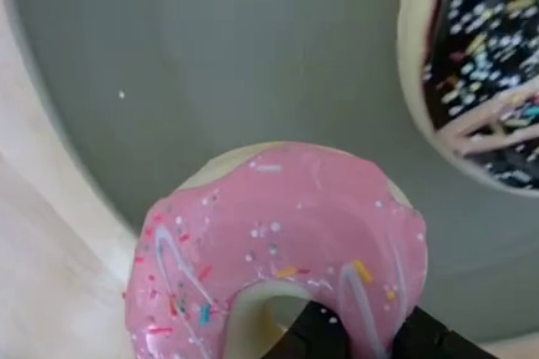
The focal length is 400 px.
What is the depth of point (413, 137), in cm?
12.2
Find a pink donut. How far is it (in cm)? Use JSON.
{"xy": [301, 222], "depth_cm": 8.2}
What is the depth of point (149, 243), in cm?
9.5
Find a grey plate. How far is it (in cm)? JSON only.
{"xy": [237, 72], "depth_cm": 11.3}
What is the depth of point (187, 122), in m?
0.12
